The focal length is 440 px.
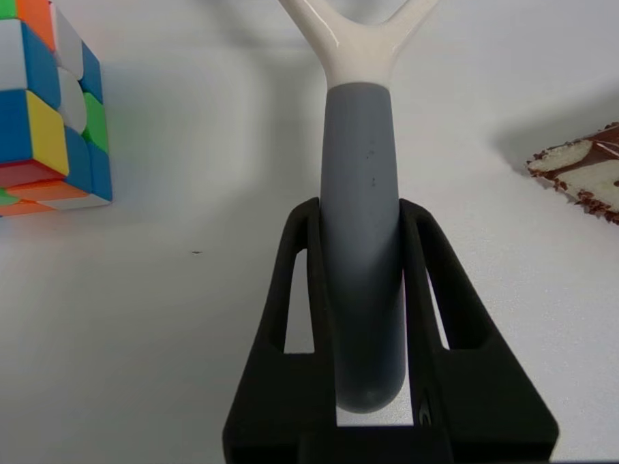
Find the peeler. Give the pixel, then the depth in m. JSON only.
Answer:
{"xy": [361, 207], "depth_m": 0.115}

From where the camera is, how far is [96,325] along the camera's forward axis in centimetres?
16.0

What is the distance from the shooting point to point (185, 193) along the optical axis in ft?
0.55

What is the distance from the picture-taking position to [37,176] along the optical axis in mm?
121

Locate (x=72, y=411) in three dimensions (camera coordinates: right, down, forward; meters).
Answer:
(-0.083, 0.063, 0.156)

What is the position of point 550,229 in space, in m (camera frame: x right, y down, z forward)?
(0.100, -0.001, 0.178)

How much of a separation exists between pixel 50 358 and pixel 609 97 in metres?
0.25

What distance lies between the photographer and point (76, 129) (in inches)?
5.38

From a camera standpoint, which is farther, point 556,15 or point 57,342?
point 556,15

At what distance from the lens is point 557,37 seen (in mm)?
188

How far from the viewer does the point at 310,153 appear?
0.17 m

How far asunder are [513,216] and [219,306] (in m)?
0.12

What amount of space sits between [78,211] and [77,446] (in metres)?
0.08

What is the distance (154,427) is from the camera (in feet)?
0.52

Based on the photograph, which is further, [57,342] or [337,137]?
[57,342]

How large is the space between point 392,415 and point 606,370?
94 mm

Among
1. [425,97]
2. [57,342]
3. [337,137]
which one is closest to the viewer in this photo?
[337,137]

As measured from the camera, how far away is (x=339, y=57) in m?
0.13
